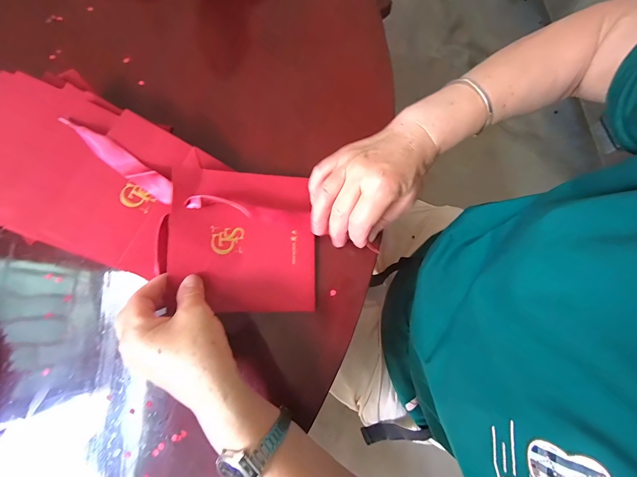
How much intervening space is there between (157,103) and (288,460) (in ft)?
1.32

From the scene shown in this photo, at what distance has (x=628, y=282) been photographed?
17.3 cm

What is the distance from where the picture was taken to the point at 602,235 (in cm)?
19.0

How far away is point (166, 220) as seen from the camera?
27.6 cm

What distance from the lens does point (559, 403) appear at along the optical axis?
0.18 m

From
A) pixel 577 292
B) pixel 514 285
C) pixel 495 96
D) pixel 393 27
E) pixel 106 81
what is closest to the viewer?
pixel 577 292

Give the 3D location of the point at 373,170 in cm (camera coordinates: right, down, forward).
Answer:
(4.6, -5.7, 25.1)

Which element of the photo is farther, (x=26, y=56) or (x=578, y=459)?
(x=26, y=56)

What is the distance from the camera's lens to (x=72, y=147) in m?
0.28

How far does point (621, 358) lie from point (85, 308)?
0.68m

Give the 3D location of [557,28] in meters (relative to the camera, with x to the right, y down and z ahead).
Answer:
(0.211, -0.186, 0.264)

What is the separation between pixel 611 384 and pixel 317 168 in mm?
249

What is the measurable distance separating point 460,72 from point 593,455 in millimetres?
1560

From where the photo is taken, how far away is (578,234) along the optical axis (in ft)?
0.67

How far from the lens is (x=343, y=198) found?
262mm

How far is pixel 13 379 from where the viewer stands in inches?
14.92

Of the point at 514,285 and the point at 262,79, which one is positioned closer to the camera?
the point at 514,285

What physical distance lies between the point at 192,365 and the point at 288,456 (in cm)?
9.9

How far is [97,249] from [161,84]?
0.728 feet

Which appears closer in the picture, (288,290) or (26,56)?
(288,290)

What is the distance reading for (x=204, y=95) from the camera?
0.37 metres

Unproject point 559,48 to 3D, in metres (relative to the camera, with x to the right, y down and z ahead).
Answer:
(0.208, -0.164, 0.257)

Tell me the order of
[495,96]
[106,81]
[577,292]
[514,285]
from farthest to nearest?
[106,81] → [495,96] → [514,285] → [577,292]
